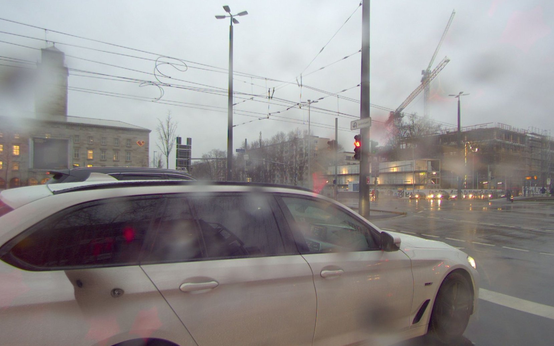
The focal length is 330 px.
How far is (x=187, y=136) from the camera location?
139ft

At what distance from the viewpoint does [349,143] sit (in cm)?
1517

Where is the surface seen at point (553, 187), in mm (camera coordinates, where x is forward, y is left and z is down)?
(63788, -51936, 2678)

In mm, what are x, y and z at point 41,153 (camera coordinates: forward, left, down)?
(45005, 33090, -2694)

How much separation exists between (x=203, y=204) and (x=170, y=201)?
0.22 meters

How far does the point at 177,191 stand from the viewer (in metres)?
2.03

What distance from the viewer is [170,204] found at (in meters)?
2.06

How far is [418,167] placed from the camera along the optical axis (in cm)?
7461

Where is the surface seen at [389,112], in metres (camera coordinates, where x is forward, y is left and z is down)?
(14.48, -4.87, -2.53)

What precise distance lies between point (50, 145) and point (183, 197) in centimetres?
5392

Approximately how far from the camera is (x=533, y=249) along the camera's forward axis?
7.85 meters

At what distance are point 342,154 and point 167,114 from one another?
12.6m

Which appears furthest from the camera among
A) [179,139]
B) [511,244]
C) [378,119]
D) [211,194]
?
[179,139]

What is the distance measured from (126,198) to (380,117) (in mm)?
14076

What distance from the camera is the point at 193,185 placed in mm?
2123

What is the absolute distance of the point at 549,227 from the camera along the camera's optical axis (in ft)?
37.9

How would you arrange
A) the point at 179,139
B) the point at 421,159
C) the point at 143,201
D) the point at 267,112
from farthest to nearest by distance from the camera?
the point at 421,159
the point at 179,139
the point at 267,112
the point at 143,201

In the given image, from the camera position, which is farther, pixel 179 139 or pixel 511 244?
pixel 179 139

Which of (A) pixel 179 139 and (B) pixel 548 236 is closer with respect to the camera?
(B) pixel 548 236

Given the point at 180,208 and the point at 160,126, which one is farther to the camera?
the point at 160,126

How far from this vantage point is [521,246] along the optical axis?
25.9ft

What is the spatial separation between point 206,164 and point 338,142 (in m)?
13.6

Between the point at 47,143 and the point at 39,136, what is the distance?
50.6 inches
